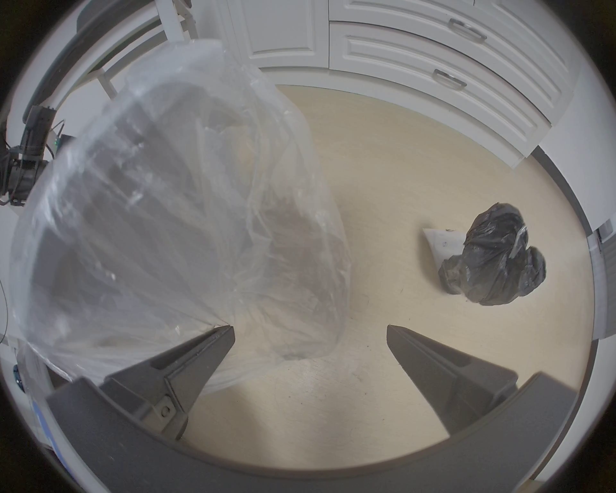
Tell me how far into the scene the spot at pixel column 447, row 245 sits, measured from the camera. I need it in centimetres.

20.9 centimetres

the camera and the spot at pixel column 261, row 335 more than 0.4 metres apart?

no

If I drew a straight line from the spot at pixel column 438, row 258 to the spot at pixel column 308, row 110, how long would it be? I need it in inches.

20.8 inches

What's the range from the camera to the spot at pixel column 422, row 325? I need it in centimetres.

20.5 centimetres

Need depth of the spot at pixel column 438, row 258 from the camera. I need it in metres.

0.227 metres

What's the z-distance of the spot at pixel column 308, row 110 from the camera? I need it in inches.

16.8 inches

